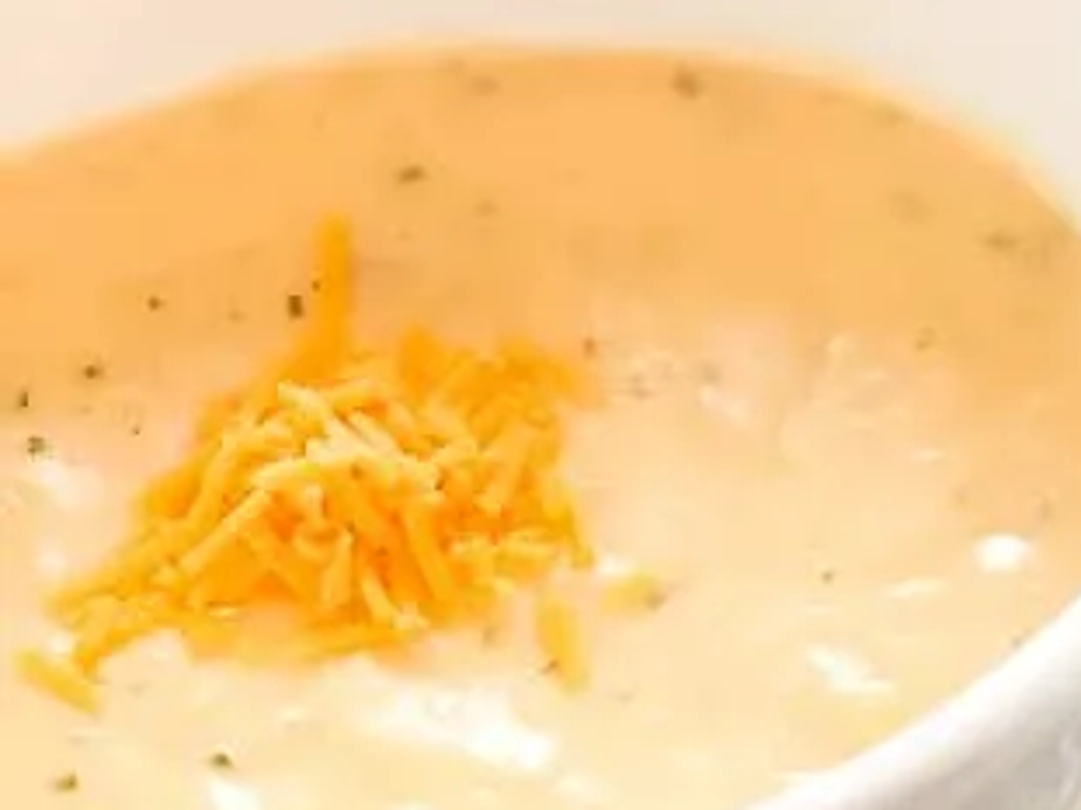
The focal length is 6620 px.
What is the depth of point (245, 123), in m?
0.634
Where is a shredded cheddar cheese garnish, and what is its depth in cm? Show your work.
Location: (345, 502)
Endpoints: (26, 662), (582, 391)
Size in the image = sqrt((582 - 26)^2 + (662 - 391)^2) = 619 px
Real size: about 5.5 cm
Depth = focal length * real size / size in the image = 6620 * 5.5 / 619 = 58.8 cm
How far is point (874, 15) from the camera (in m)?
0.626
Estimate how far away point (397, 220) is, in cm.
62.7
